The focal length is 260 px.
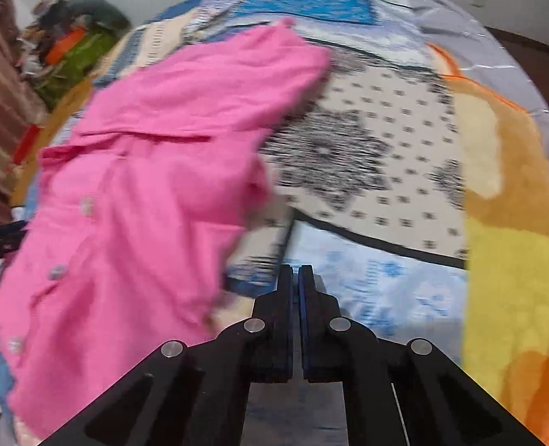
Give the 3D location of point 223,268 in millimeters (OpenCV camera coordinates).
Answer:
(-26, 23, 128)

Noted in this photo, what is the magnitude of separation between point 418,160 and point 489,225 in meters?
0.084

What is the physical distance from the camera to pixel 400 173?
0.179 metres

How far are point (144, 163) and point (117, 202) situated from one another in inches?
1.29

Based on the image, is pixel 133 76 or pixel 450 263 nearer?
pixel 450 263

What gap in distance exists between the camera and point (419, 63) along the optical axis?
0.218m

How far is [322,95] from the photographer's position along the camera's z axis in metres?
0.213

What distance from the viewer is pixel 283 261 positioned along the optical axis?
134mm

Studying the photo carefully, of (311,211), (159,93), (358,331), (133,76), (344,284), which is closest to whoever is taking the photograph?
(358,331)

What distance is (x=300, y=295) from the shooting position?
10.3cm

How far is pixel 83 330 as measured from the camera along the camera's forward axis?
0.357 ft

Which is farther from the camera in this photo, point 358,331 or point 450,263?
point 450,263

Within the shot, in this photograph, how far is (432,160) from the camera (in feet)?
0.591

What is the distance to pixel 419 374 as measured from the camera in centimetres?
5.2

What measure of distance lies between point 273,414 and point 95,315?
0.102 meters

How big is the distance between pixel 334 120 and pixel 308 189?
8.1 centimetres

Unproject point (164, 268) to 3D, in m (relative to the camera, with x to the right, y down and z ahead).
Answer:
(-0.056, 0.023, 0.122)
